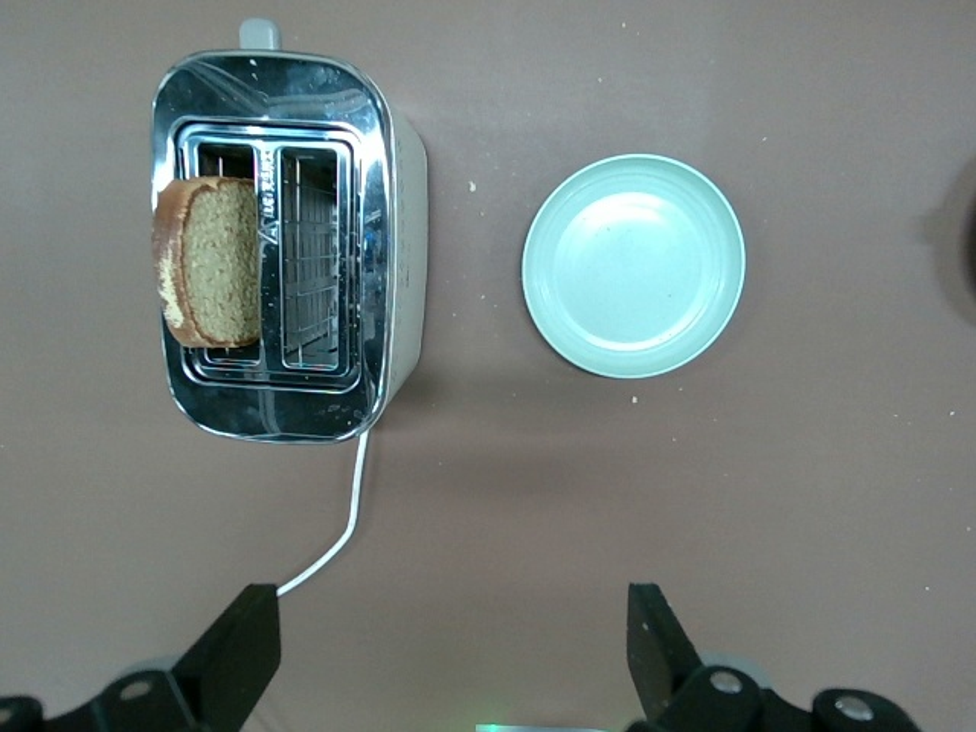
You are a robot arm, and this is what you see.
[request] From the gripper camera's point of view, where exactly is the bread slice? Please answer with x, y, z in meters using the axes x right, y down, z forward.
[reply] [-0.169, -0.088, 0.344]
